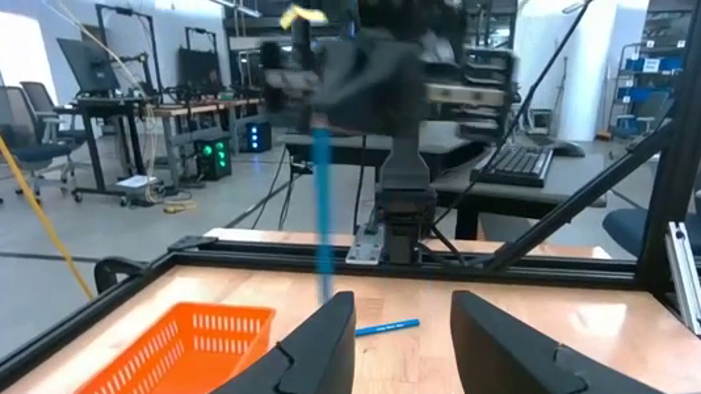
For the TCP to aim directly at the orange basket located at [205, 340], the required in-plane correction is 18.6 centimetres left and 20.2 centimetres down.
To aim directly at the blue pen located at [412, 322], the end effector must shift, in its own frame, down.
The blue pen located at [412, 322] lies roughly 42.1 centimetres from the fingertips.
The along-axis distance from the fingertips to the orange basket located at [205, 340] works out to 29.2 centimetres.
